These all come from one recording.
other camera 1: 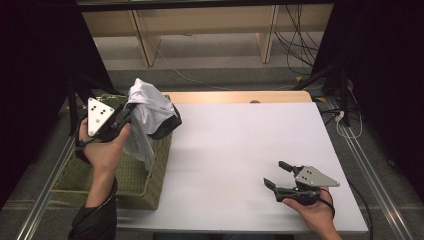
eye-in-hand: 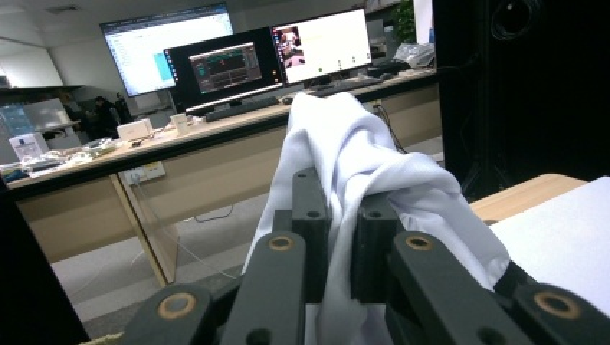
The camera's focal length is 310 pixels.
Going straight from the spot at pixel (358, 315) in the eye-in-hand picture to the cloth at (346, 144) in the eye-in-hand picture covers 6 centimeters.
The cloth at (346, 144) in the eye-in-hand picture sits 11 centimeters from the camera.
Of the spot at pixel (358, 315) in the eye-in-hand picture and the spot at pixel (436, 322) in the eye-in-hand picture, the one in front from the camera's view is the spot at pixel (436, 322) in the eye-in-hand picture.
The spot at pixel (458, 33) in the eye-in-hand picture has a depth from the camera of 127 centimeters.
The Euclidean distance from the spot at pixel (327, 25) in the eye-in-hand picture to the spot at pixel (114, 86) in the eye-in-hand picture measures 413 centimeters.
